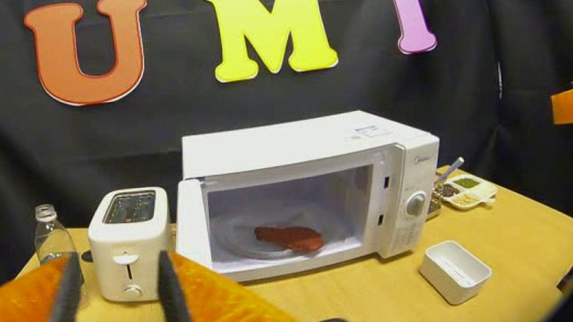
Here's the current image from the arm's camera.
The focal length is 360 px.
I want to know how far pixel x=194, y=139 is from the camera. 65.3 cm.
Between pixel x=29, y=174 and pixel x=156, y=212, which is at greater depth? Pixel x=29, y=174.
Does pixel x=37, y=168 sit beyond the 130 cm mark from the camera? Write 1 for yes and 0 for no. 0
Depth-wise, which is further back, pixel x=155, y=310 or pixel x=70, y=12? Pixel x=70, y=12.
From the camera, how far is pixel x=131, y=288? 46.5 cm.
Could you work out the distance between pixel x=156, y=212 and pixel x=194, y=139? 20.4 cm.
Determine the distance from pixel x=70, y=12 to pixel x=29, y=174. 47.3 cm.
